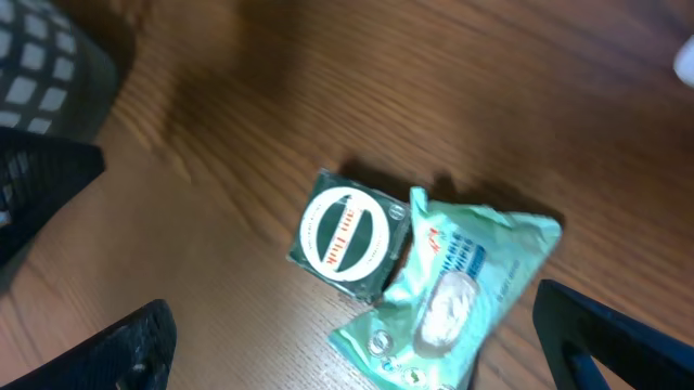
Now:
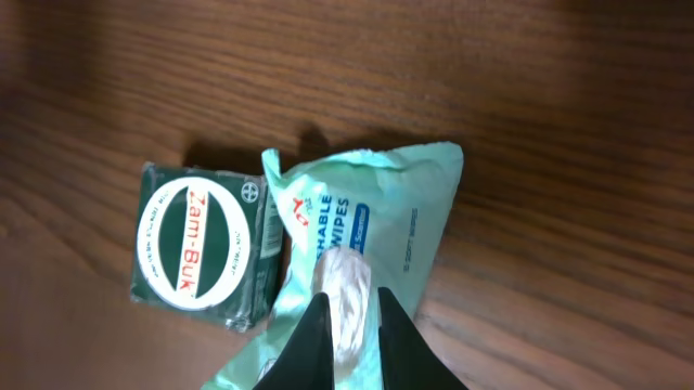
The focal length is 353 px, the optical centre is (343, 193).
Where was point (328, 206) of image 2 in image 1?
[457, 241]
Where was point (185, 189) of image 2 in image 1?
[348, 195]
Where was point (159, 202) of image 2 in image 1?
[326, 199]
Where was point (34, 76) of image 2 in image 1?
[239, 74]
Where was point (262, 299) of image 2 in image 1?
[380, 286]
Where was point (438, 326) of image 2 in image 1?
[504, 346]
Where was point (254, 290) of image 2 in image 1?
[378, 280]
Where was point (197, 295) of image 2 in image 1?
[337, 270]
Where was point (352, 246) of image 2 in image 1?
[469, 274]
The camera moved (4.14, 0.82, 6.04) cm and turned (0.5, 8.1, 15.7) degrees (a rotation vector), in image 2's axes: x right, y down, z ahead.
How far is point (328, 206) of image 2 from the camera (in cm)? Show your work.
Same point in image 1: (457, 241)
Lens distortion: small
Corrected for the turn = (457, 241) rotated by (-0.5, -8.1, -15.7) degrees = (413, 217)
Shift in x = 413 − 328 = 85 px
Pixels from centre = 413 − 343 = 70 px
Depth = (focal length × move right − pixels from centre × move ahead) ÷ shift = (353 × 4.14 − 70 × 6.04) ÷ 85 = (1461.42 − 422.8) ÷ 85 = 1038.62 ÷ 85 = 12.2 cm
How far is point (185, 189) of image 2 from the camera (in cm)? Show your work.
Same point in image 1: (348, 195)
Lens distortion: small
Corrected for the turn = (348, 195) rotated by (-0.5, -8.1, -15.7) degrees = (299, 203)
Shift in x = 299 − 185 = 114 px
Pixels from centre = 299 − 343 = -44 px
Depth = (focal length × move right − pixels from centre × move ahead) ÷ shift = (353 × 4.14 − (-44) × 6.04) ÷ 114 = (1461.42 − (-265.76)) ÷ 114 = 1727.18 ÷ 114 = 15.2 cm
